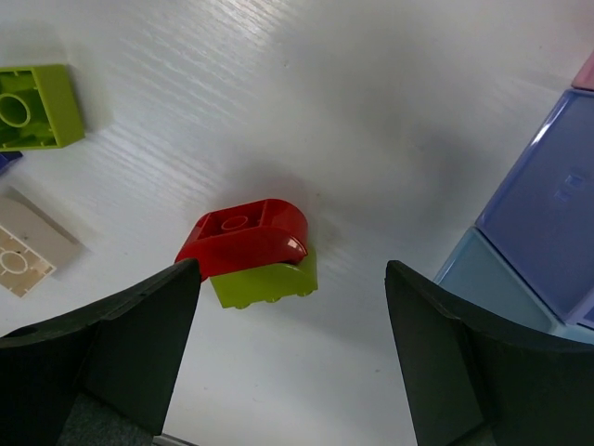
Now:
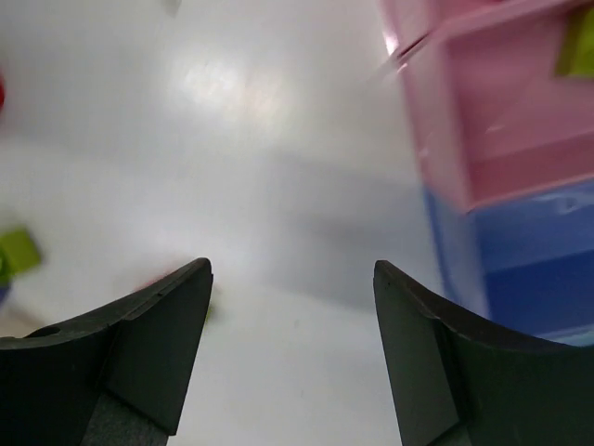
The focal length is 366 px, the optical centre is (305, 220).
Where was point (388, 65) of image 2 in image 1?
out of view
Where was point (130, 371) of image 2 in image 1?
on the gripper
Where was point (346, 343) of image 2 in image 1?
hidden
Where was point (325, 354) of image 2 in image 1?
hidden
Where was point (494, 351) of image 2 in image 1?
on the gripper
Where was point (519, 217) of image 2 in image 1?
out of view
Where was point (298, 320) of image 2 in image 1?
hidden
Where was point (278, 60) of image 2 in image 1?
out of view
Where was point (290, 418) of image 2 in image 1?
[348, 398]
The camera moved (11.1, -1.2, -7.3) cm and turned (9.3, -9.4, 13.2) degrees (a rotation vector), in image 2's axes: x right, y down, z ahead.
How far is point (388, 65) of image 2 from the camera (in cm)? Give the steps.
Same point in image 1: out of view, so can't triangulate
Depth ≈ 20.8 cm
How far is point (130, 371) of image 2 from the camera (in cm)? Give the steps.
Same point in image 1: it moves with the camera, so can't triangulate
Depth ≈ 8.4 cm
